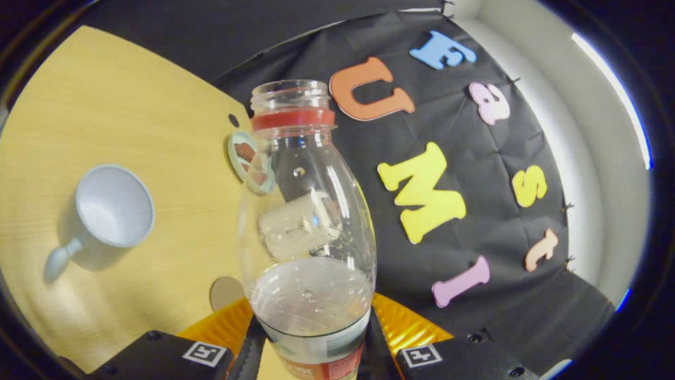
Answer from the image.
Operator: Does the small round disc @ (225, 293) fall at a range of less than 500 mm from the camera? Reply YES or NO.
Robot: YES.
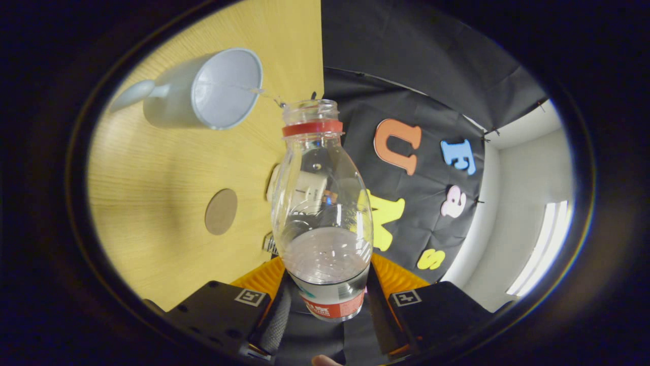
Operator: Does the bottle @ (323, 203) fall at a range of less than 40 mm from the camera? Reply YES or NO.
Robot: NO.
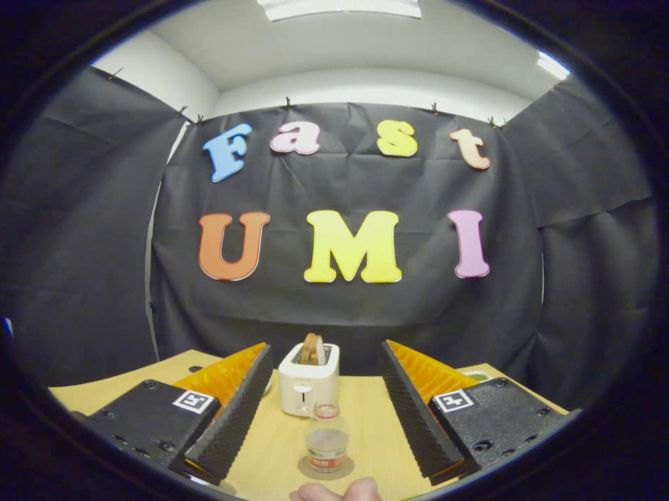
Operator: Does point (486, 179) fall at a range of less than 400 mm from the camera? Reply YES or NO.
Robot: NO.
